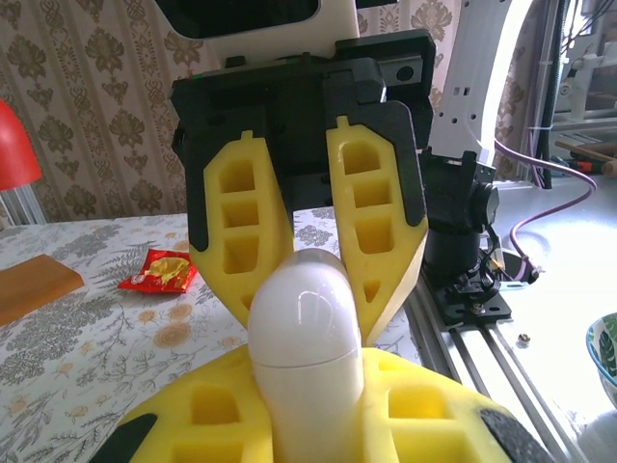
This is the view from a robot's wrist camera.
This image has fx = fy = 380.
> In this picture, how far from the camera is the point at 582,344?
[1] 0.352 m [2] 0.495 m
[1] 0.352 m
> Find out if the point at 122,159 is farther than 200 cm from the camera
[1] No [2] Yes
[1] No
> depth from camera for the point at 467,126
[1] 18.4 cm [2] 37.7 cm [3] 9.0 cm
[2] 37.7 cm
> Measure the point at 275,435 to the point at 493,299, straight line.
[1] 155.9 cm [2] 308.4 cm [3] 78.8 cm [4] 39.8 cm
[4] 39.8 cm
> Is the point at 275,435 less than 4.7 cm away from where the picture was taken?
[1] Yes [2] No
[2] No
